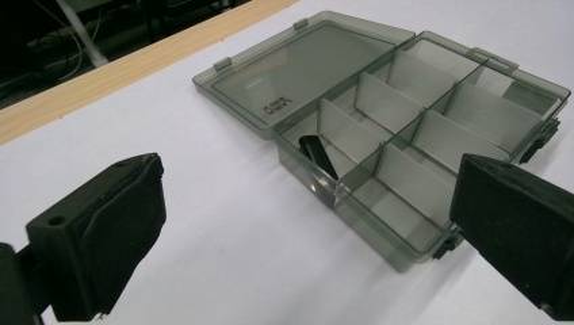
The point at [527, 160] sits 9 in from the camera.
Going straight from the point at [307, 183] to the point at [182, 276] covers 4 in.
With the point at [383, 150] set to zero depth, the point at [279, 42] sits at 6 in.
